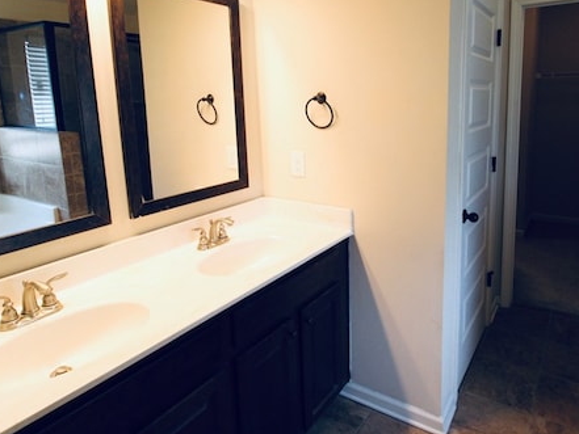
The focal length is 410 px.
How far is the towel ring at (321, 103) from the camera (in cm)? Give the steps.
Endpoints: (320, 91), (320, 129)
Real size: about 17.3 cm
Size in the image = 129 - 91 = 38 px
Distance from the camera = focal length * real size / size in the image = 410 * 17.3 / 38 = 186.7 cm
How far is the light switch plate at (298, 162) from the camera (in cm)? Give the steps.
Endpoints: (297, 150), (297, 177)
Real size: about 13.0 cm
Size in the image = 177 - 150 = 27 px
Distance from the camera = focal length * real size / size in the image = 410 * 13.0 / 27 = 197.4 cm
